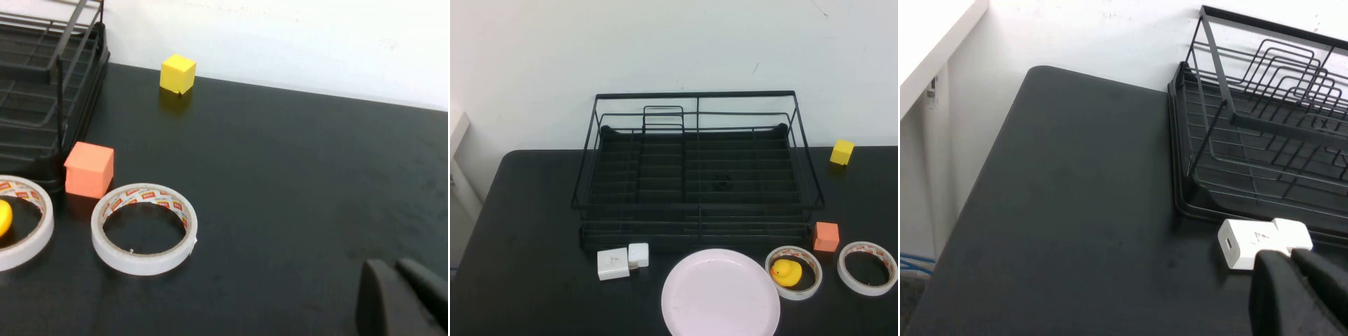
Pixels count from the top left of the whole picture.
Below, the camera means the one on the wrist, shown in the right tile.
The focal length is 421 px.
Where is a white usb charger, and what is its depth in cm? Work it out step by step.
Pixel: (1261, 241)
Edges: (1219, 245), (1312, 244)
Size in the image = √((1312 − 1219)² + (245 − 244)²) = 93 px
Actual size ≈ 9.8 cm
Depth = focal length × actual size / size in the image = 421 × 9.8 / 93 = 44.4 cm
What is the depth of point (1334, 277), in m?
0.09
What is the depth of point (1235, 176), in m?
0.55
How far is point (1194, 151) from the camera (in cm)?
54.7
